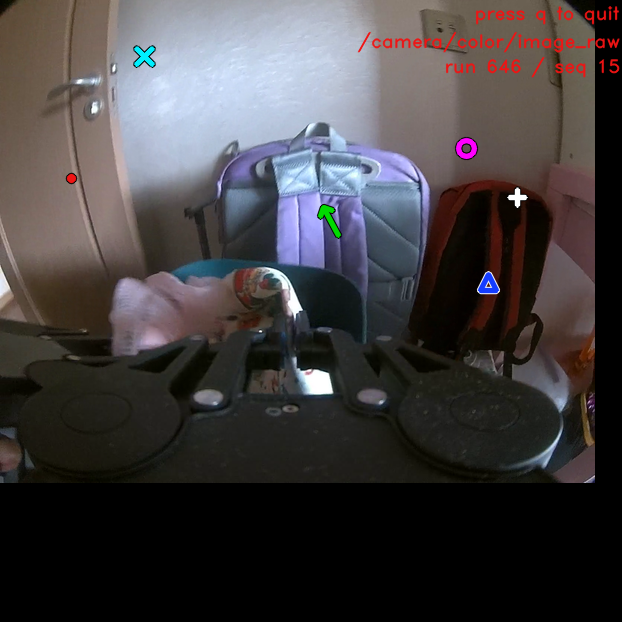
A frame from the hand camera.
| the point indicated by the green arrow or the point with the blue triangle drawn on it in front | The point indicated by the green arrow. |
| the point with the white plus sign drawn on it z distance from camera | 37.5 cm. |
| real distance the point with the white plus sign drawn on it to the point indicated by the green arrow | 38.0 cm. |
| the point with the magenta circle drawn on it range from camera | 41.9 cm. |
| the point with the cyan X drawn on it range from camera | 46.1 cm. |
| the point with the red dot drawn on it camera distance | 50.9 cm. |
